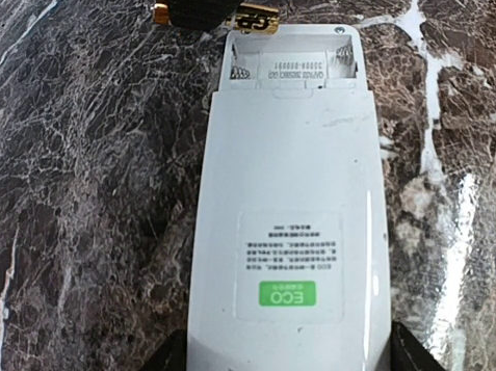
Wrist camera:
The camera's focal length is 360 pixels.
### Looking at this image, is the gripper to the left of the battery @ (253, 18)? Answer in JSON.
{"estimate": false}

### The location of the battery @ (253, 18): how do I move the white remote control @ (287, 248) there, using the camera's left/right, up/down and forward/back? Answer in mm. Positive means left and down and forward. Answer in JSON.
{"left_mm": 11, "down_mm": -72, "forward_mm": 24}

